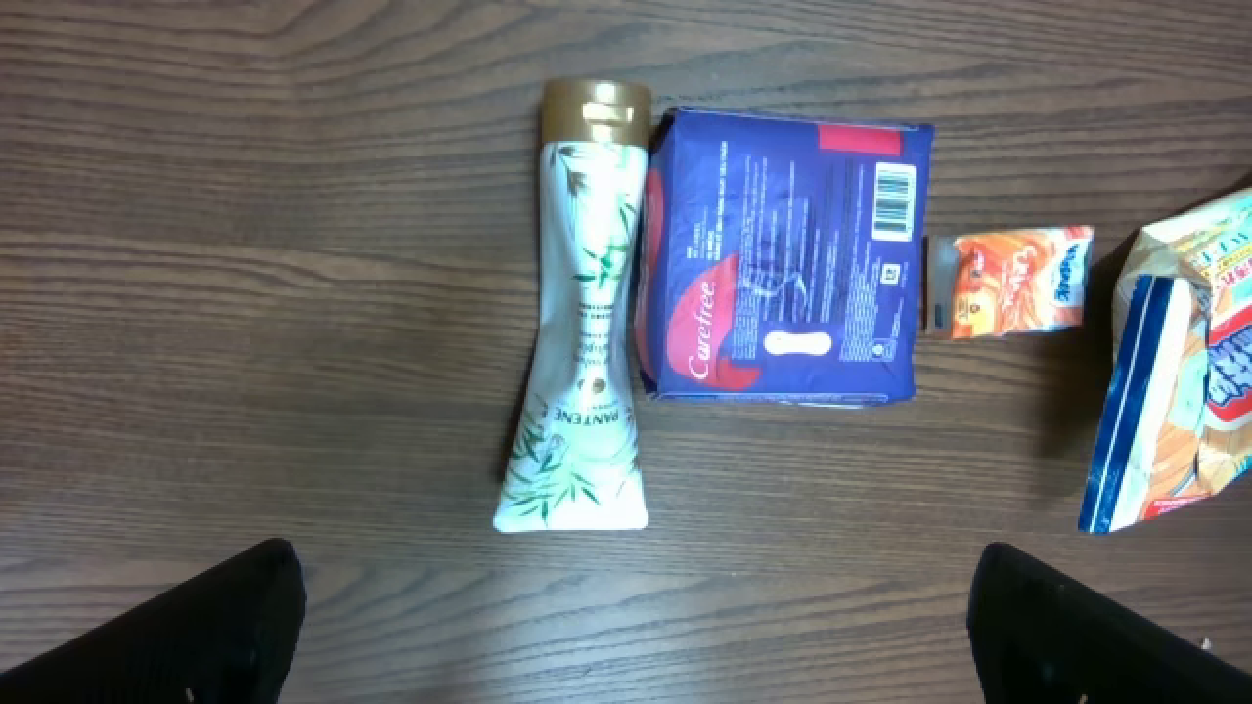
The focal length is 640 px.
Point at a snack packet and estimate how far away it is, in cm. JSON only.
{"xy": [1176, 431], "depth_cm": 29.2}
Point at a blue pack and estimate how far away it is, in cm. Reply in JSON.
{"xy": [779, 272], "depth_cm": 26.8}
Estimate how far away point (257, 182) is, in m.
0.297
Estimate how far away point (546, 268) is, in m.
0.296
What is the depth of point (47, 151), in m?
0.287
